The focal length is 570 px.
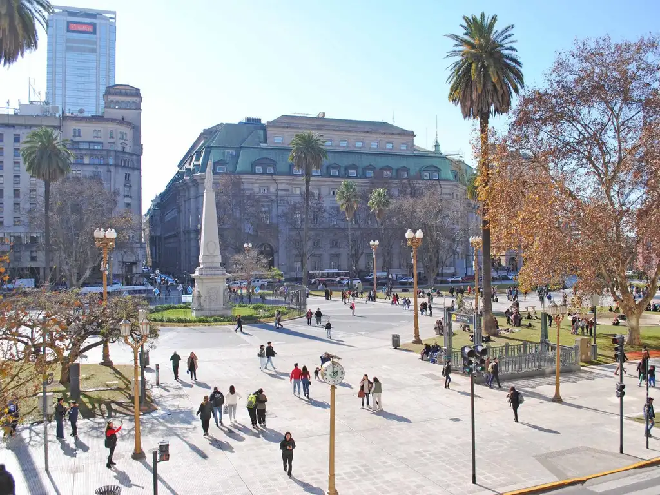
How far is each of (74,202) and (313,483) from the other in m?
64.3

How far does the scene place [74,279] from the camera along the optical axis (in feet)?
207

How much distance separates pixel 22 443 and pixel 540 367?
66.2 ft

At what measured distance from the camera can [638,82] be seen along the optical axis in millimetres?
29672

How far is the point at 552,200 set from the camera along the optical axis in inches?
1140

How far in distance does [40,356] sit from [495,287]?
65886 millimetres

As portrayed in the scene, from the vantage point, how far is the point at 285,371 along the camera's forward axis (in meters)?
25.0

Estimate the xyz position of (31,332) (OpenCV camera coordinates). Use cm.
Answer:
(-981, 281, 1859)

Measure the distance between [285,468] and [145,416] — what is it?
6979 mm

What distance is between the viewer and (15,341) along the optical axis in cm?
1489

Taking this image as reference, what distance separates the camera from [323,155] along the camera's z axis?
232 ft

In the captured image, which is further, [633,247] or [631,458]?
[633,247]

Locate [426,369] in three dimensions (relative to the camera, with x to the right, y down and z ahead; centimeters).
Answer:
(440, 558, 2583)

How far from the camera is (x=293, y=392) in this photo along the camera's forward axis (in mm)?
21391

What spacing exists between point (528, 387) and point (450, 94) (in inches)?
825

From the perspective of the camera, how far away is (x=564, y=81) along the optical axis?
30906 millimetres

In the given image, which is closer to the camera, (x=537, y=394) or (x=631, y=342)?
(x=537, y=394)

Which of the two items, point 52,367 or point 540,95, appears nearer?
point 52,367

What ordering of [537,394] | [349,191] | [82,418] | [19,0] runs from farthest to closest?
[349,191] → [19,0] → [537,394] → [82,418]

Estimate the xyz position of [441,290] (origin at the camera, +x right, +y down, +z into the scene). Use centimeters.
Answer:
(1413, 541, 7138)

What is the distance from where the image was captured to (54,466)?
14117 mm

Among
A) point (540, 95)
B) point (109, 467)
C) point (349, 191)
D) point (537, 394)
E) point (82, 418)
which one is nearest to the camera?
point (109, 467)

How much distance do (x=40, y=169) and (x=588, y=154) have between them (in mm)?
51000
